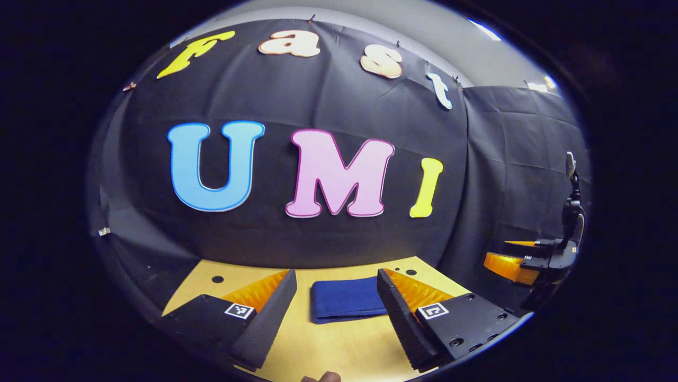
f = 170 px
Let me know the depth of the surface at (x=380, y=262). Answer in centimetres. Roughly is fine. about 74 centimetres
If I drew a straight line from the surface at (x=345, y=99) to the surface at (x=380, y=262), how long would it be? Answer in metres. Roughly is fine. about 0.79 metres
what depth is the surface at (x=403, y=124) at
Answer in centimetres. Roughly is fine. about 58 centimetres
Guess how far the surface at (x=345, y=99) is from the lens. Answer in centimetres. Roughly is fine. about 47 centimetres
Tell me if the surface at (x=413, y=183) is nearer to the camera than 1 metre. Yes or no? yes
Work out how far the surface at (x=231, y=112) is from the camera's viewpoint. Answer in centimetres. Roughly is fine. about 36 centimetres
